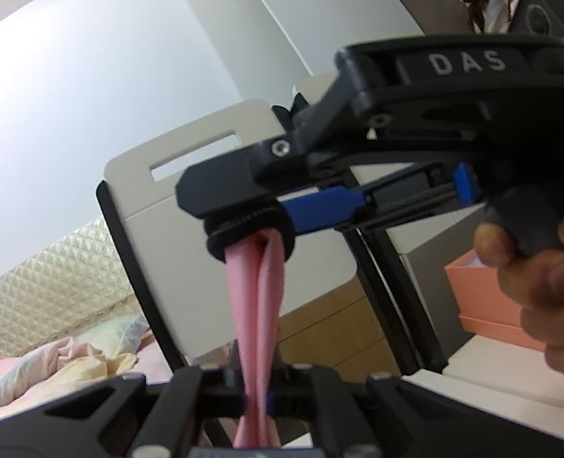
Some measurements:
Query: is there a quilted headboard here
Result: yes
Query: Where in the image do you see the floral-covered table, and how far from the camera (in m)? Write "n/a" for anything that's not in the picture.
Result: n/a
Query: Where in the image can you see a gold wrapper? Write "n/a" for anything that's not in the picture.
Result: n/a
